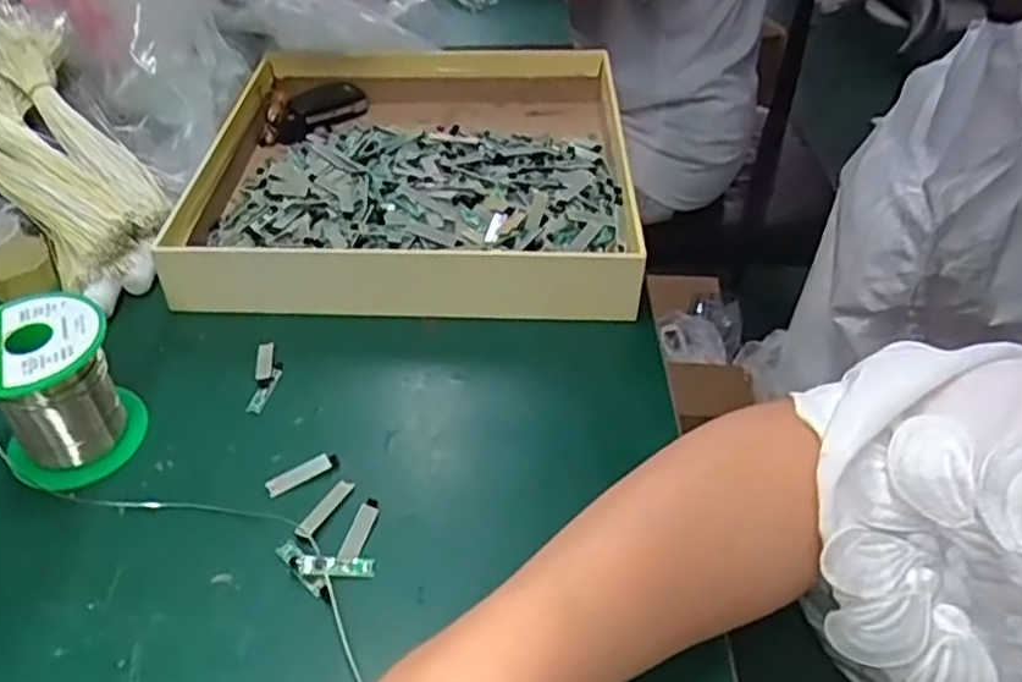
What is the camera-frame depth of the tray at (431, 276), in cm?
55.9
